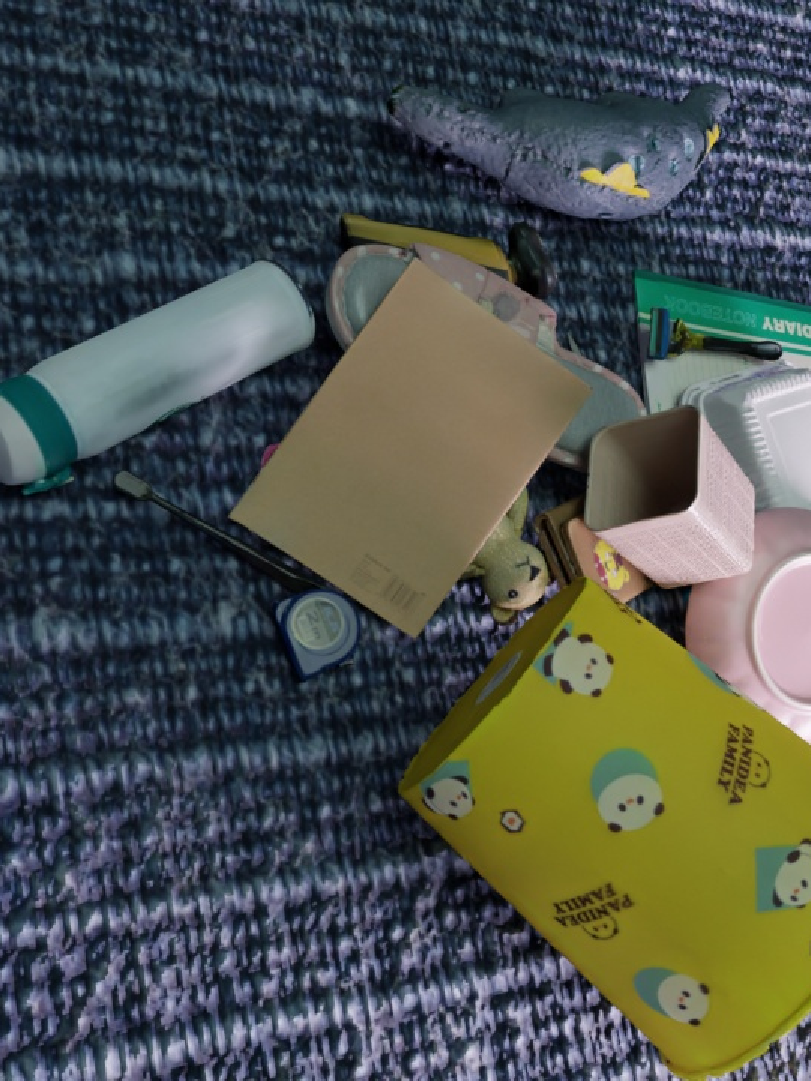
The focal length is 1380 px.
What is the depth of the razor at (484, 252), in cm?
103.8
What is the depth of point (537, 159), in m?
1.076
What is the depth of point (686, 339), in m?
1.145
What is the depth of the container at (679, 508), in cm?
100.1
